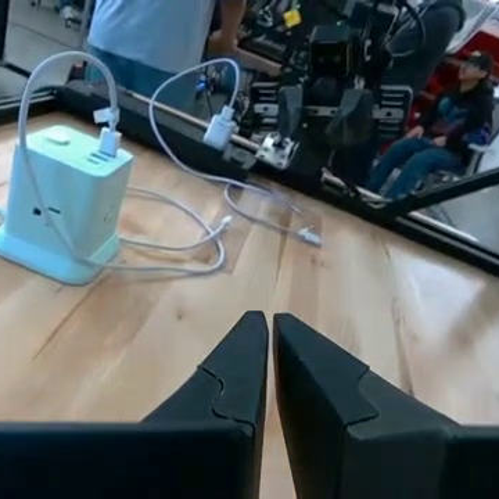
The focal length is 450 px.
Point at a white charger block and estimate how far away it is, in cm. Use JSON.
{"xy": [82, 175], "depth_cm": 29.7}
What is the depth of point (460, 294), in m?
0.574
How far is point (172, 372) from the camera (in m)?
0.292
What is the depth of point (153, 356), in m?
0.297
